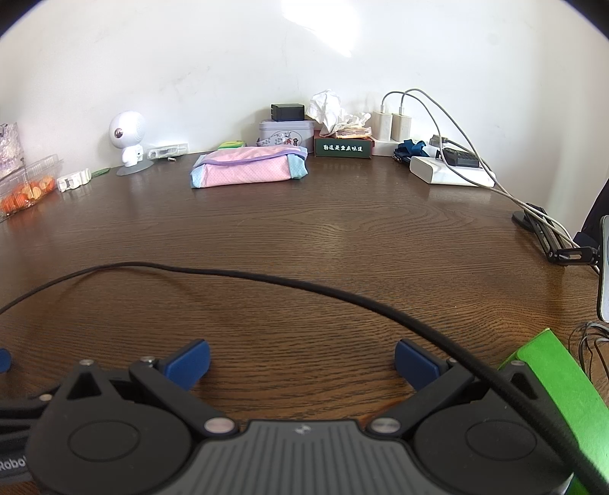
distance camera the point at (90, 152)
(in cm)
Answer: 53.9 centimeters
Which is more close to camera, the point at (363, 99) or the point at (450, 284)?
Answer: The point at (450, 284)
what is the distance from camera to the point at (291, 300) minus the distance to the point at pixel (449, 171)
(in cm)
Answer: -18.2 centimeters
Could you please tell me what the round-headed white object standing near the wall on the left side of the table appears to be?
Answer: It appears to be a small white camera on a stand.
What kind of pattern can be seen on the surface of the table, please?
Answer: A dark brown wood grain.
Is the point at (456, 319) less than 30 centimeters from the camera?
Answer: Yes
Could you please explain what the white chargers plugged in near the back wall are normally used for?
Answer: They are normally used to supply power to electronic devices and charge their batteries.
